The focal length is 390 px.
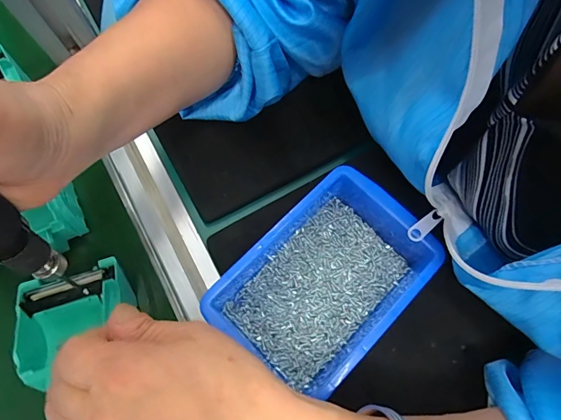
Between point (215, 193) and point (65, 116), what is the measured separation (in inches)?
5.86

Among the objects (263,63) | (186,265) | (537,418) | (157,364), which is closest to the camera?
(157,364)

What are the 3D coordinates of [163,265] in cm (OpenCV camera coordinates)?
(-9.8, 4.6, 32.4)

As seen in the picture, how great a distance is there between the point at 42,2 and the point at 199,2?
4.83 inches

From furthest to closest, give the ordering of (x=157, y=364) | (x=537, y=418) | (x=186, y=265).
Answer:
(x=186, y=265), (x=537, y=418), (x=157, y=364)

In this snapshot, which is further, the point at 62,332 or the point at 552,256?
the point at 62,332

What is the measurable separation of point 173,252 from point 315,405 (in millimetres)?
178

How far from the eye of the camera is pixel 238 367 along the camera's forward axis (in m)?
0.194

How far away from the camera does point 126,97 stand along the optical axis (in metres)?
0.227

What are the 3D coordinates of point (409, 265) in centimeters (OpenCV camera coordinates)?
(10.0, 4.3, 30.2)

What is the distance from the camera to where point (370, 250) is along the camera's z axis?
0.982 feet

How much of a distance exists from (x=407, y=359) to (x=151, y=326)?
189 millimetres

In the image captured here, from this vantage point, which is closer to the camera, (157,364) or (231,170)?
(157,364)

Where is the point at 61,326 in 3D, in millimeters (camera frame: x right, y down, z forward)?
(-166, 88, 294)

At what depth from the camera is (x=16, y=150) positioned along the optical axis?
0.529 ft

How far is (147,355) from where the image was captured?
0.622 feet

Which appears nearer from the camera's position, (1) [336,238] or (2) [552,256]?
(2) [552,256]

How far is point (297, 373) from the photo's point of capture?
0.878ft

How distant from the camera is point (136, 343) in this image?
0.649 feet

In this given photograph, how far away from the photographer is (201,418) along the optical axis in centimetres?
18.0

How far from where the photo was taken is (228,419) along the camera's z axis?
0.590 ft

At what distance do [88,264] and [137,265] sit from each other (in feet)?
0.129

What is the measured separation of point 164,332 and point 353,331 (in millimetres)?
133
